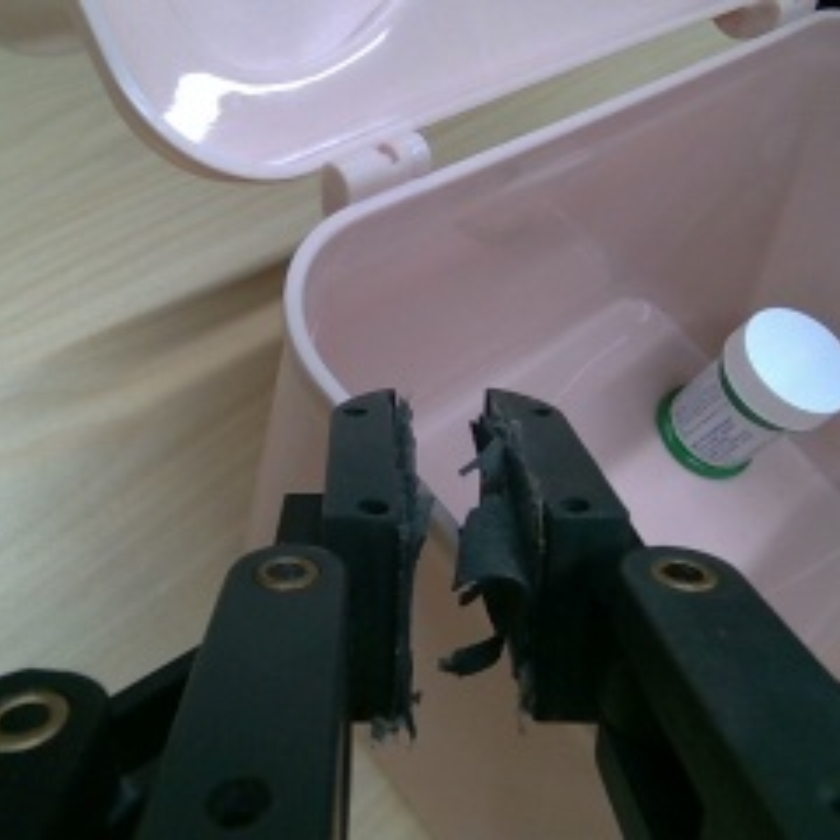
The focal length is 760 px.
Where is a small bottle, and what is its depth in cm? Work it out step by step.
Location: (778, 386)
Edges: (725, 351), (781, 436)
Size in pixels = sqrt((781 - 725)^2 + (436 - 351)^2) = 102 px
Physical size ≈ 3.2 cm
Distance = focal length * physical size / size in pixels = 760 * 3.2 / 102 = 23.8 cm
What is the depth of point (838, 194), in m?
0.241
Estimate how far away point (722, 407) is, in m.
0.250
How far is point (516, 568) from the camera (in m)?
0.084
